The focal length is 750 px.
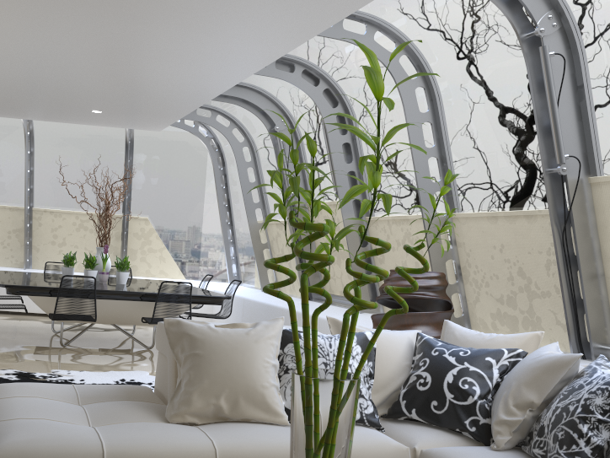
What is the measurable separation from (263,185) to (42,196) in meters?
10.4

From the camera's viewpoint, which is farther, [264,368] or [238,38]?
[238,38]

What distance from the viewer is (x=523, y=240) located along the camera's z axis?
5651 mm

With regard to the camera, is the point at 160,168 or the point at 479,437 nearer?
the point at 479,437

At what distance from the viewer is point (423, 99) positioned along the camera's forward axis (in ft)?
21.6

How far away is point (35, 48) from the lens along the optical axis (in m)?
6.45

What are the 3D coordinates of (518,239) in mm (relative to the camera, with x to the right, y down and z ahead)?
(1595, 79, 5702)

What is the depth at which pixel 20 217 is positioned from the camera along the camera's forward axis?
11.8m

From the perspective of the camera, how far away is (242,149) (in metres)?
10.6

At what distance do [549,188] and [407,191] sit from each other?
227cm

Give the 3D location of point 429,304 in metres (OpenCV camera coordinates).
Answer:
(0.96, 0.59, 5.85)

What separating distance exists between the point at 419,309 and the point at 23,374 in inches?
142

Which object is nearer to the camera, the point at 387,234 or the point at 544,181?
the point at 544,181

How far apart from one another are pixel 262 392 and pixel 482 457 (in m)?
1.00

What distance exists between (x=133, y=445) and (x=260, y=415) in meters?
0.69

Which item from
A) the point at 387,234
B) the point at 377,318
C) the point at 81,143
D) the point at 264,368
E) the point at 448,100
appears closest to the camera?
the point at 264,368

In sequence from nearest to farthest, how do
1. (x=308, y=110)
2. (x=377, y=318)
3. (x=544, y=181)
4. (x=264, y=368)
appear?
(x=264, y=368) → (x=544, y=181) → (x=377, y=318) → (x=308, y=110)

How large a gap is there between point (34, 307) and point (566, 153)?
9126mm

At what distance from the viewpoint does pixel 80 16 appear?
545 centimetres

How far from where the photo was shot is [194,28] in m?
5.58

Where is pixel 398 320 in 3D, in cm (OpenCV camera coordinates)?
(67, 65, 538)

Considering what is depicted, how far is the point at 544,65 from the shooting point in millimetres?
4798

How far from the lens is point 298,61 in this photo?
24.8 feet
